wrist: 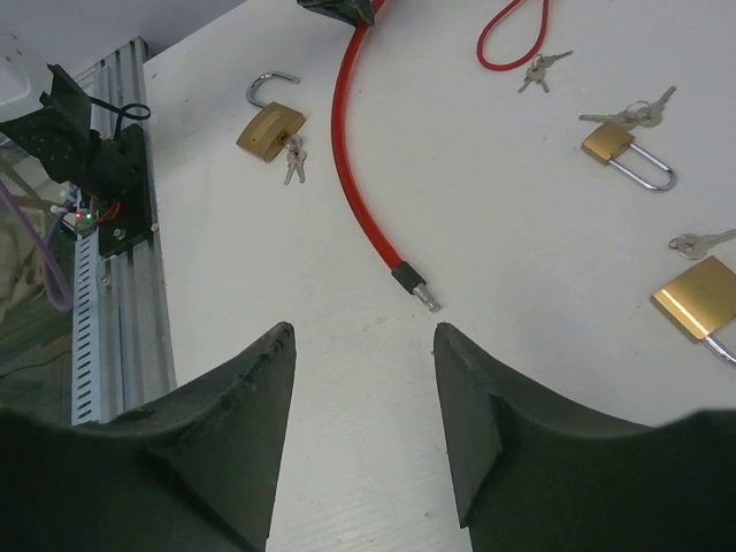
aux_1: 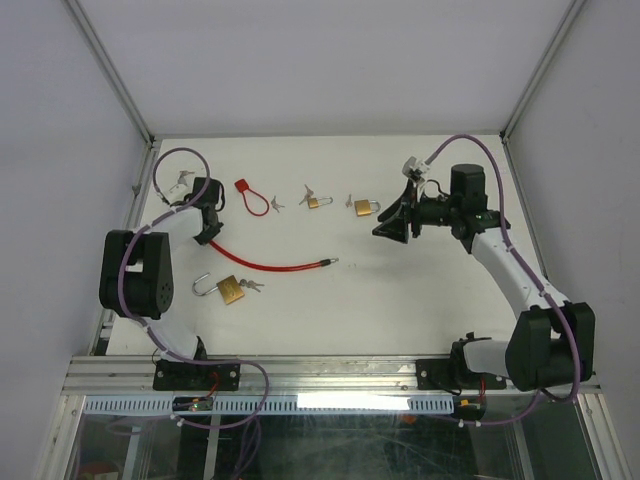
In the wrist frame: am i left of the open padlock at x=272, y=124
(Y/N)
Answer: N
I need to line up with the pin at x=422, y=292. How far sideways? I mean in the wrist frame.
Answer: right by 1.7 inches
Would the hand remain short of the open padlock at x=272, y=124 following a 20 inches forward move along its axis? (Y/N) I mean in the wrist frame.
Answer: N
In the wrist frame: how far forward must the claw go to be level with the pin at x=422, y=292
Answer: 5.5 inches
